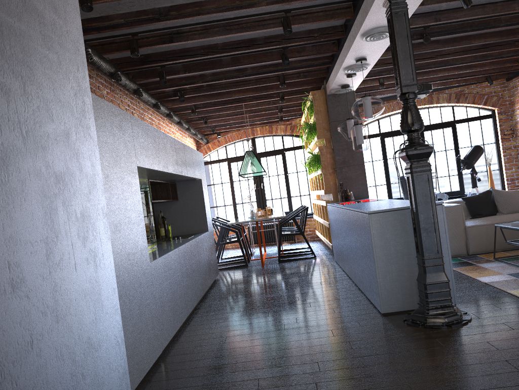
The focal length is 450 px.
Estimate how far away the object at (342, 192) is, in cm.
641.2
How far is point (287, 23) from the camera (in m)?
4.071
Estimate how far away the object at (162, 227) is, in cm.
588.1
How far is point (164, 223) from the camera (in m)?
5.962
